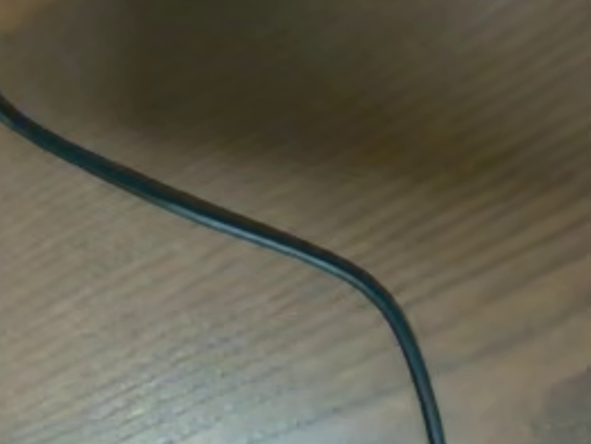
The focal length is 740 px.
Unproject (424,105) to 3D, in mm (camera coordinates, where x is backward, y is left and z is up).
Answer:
(-243, -38, 36)

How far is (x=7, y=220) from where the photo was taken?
23.3 cm

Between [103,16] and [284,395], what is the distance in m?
0.136

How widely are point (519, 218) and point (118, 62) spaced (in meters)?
0.135

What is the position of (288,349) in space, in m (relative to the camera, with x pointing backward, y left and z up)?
(-0.236, 0.003, -0.041)

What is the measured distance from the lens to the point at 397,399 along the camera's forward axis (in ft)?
0.775

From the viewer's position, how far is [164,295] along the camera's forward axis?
235mm

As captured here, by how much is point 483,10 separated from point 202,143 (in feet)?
0.310

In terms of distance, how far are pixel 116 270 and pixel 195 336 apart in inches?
1.32

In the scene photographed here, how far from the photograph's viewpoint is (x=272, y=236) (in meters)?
0.238

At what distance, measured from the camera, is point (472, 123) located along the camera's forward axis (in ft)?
0.799

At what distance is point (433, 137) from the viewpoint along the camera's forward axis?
0.243 m

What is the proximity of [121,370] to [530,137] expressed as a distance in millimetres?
146

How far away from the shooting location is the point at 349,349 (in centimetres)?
23.7

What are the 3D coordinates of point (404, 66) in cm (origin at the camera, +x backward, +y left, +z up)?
(-24.4, -3.2, 4.8)

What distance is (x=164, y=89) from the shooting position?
23.9 centimetres

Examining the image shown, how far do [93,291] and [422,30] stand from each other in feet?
0.432

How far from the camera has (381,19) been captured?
0.802 feet
